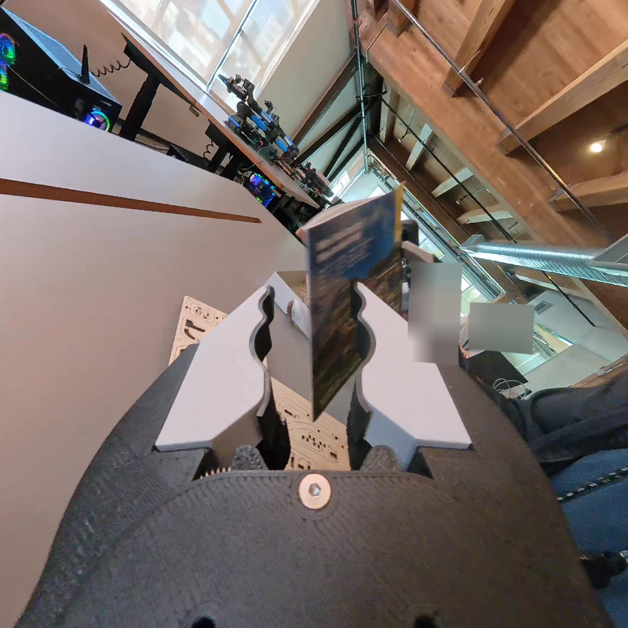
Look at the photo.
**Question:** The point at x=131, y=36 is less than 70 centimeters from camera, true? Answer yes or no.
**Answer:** No

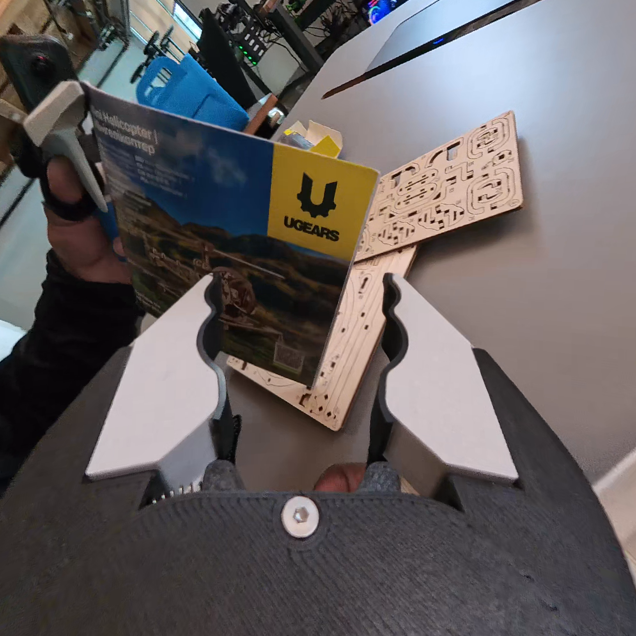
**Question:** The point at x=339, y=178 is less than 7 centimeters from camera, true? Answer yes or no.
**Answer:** No

